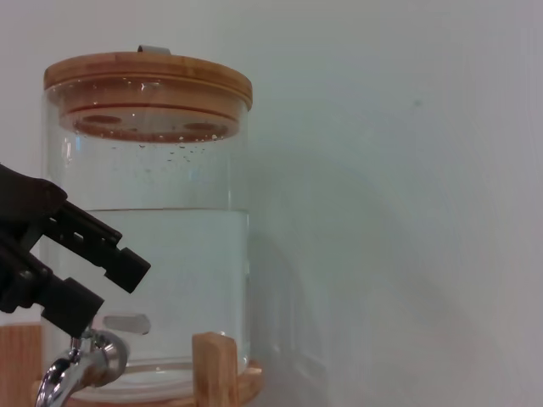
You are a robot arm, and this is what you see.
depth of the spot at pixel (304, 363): 0.469 m
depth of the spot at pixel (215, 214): 0.351 m
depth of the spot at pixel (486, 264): 0.385 m
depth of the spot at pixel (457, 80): 0.399 m
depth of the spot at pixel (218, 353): 0.311 m
